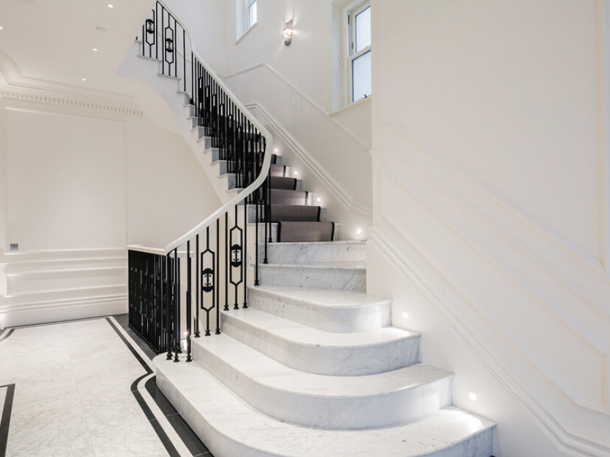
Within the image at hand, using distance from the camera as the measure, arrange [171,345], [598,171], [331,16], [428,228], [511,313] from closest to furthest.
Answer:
[598,171]
[511,313]
[428,228]
[171,345]
[331,16]

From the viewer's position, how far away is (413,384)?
213cm

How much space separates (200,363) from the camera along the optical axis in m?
3.01

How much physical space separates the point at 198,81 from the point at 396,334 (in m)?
4.66

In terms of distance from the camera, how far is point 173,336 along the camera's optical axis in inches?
133

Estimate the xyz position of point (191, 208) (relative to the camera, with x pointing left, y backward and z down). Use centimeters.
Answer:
(183, -647, -33)

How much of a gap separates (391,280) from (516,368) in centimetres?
96

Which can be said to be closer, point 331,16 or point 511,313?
point 511,313

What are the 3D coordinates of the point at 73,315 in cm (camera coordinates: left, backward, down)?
(317, -556, 120)

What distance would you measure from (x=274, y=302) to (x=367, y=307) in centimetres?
88

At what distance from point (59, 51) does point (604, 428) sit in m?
5.37

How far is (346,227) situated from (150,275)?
85.2 inches

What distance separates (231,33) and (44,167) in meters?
4.03

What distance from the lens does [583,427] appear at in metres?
1.74

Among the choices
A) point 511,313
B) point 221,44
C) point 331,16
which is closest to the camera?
point 511,313

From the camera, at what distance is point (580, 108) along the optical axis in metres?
1.76

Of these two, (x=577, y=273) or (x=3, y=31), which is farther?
(x=3, y=31)

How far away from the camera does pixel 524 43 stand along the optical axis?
198cm

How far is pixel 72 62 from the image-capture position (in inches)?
178

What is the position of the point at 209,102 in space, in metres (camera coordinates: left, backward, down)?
(1.28, -5.38, -1.70)

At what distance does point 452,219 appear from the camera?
2320mm

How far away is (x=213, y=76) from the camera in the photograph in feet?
17.1

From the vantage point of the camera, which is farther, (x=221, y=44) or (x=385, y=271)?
(x=221, y=44)
